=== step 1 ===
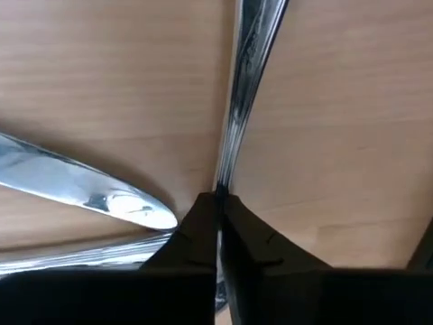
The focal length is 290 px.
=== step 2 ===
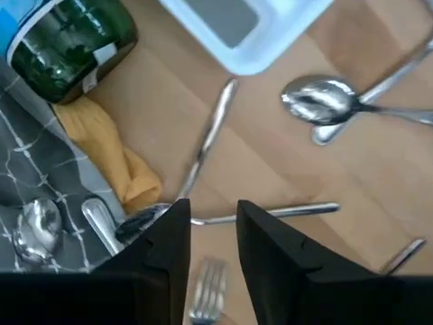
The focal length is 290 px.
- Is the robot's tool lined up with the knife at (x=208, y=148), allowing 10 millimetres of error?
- no
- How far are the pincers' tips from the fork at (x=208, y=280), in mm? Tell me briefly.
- 214 millimetres from the fingertips.
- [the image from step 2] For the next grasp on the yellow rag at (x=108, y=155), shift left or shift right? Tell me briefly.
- Left for the yellow rag at (x=108, y=155).
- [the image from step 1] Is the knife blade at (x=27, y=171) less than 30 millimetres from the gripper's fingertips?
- no
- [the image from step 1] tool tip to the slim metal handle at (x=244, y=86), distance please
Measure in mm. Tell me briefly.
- It's 46 millimetres.
